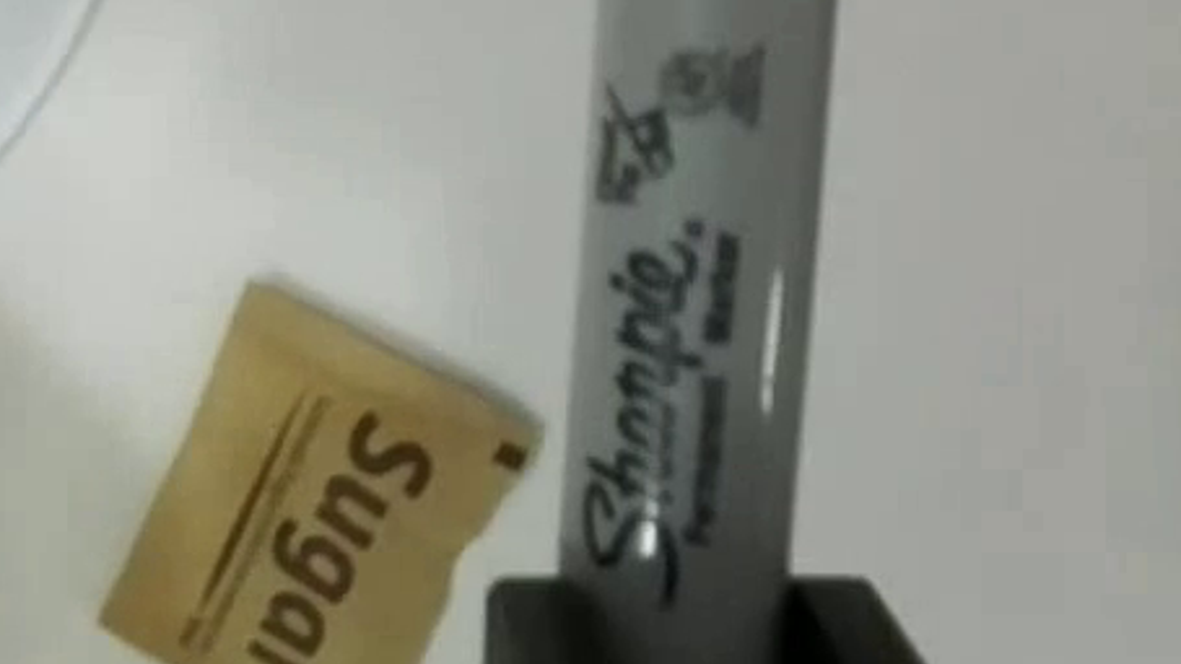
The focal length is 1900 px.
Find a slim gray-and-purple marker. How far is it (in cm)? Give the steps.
Location: (699, 151)
Endpoints: (577, 328), (804, 346)
Apparent size = sqrt((804 - 577)^2 + (346 - 328)^2) = 228 px
Actual size: about 1.9 cm
Distance = focal length * actual size / apparent size = 1900 * 1.9 / 228 = 15.8 cm
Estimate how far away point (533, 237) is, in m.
0.268
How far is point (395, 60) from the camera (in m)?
0.260
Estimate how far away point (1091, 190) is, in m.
0.260
